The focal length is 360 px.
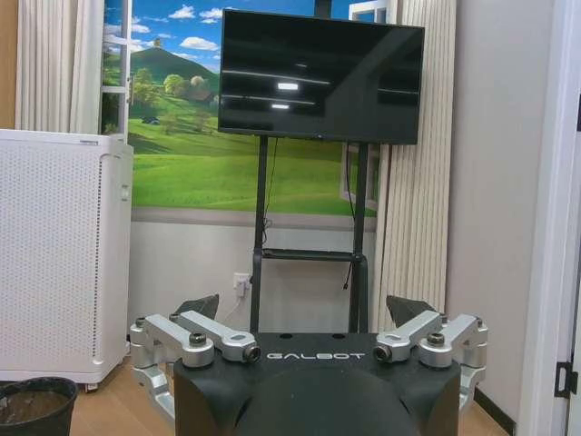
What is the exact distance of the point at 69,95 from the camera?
1748 mm

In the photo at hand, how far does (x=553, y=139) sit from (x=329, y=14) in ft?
4.095

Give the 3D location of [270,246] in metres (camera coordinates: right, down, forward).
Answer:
(-0.085, 0.141, 1.970)

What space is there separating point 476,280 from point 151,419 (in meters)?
1.492

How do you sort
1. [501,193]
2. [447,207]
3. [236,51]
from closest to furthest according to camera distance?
[501,193], [236,51], [447,207]

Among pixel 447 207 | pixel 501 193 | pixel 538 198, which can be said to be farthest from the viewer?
pixel 447 207

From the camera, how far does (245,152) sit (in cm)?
193.5

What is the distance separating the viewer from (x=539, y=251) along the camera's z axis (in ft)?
4.038

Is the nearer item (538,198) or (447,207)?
(538,198)

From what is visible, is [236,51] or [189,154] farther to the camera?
[189,154]

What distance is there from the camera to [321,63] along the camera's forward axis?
1669 millimetres

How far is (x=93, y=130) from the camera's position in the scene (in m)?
1.791

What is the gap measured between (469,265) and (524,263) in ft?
1.196

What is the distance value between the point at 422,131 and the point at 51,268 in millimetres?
1808

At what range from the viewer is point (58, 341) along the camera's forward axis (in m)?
1.429

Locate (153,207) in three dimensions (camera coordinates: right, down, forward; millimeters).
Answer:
(-725, -74, 1937)

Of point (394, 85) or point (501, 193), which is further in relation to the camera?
point (394, 85)

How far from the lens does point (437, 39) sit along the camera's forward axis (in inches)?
70.35

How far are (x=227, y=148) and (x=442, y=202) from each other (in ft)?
3.838

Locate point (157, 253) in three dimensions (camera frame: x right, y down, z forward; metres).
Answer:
(-0.710, 0.181, 1.952)

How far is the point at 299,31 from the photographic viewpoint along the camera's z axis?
1.656 meters

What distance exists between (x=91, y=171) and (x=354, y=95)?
47.41 inches

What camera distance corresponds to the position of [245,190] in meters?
1.947
